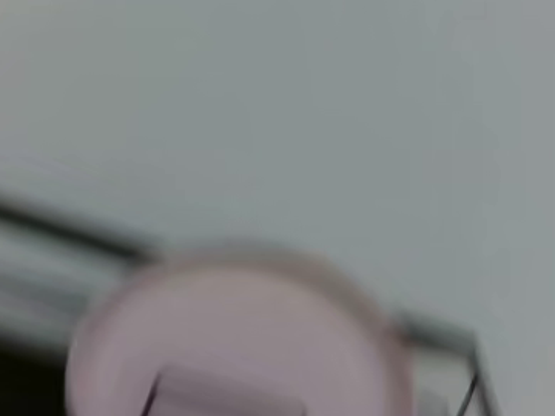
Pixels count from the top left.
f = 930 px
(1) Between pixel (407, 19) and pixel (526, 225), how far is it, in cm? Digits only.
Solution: 12.6
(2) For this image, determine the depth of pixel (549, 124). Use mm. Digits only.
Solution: 476
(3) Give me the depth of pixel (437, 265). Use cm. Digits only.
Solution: 51.7
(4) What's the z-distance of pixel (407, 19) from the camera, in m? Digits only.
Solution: 0.462
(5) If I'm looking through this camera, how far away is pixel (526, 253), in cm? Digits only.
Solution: 50.8
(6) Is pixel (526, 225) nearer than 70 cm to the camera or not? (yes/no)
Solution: yes
